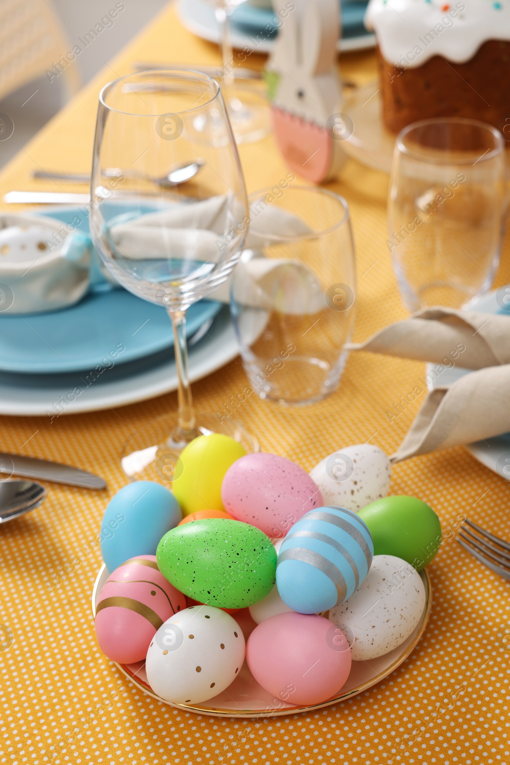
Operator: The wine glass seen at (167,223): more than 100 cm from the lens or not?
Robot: No.
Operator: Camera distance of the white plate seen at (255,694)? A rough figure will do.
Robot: Approximately 52 cm.
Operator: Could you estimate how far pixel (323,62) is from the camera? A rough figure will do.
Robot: Approximately 89 cm.
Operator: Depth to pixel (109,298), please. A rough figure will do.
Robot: Approximately 77 cm.
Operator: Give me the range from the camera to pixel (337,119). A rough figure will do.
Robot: Approximately 91 cm.
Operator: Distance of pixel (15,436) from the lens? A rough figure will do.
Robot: Approximately 70 cm.
